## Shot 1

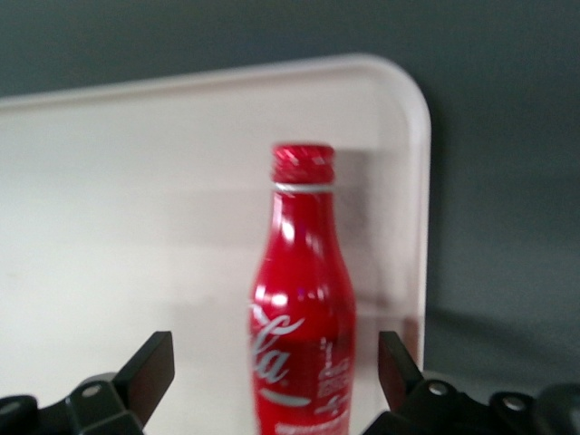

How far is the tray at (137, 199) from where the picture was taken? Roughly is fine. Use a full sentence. By my estimate, the tray at (137, 199) is 0.23 meters from the camera.
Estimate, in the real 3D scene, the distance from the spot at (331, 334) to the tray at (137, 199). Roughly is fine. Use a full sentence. The segment joining the spot at (331, 334) and the tray at (137, 199) has a length of 0.15 meters.
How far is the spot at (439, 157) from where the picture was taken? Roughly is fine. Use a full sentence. Measured from the camera, the spot at (439, 157) is 0.17 meters away.
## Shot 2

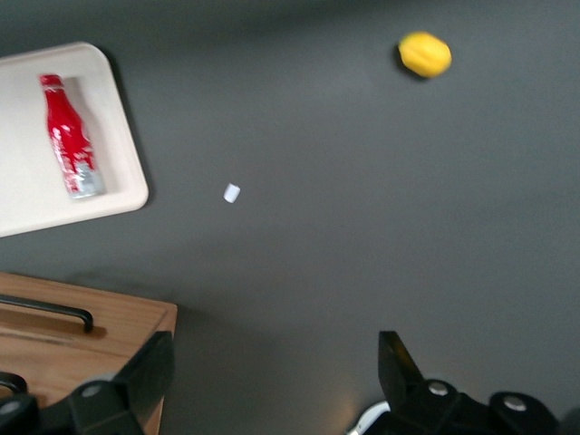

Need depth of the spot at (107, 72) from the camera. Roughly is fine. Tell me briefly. The spot at (107, 72) sits 0.55 meters from the camera.
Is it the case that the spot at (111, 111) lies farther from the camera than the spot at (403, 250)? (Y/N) N
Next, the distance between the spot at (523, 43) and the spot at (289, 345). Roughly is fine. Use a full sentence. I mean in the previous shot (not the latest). The actual distance between the spot at (523, 43) and the spot at (289, 345) is close to 0.17 meters.
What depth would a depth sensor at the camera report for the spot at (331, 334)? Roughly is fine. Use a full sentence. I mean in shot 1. The spot at (331, 334) has a depth from the camera of 0.15 meters.
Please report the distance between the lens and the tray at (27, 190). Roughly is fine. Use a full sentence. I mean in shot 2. From where the picture was taken, the tray at (27, 190) is about 0.59 meters away.
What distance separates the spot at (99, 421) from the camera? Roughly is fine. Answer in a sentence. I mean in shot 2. The distance between the camera and the spot at (99, 421) comes out to 0.08 meters.
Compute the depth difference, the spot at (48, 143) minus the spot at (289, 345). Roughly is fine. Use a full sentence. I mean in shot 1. How much farther the spot at (48, 143) is than the spot at (289, 345) from the camera: 0.09 meters.
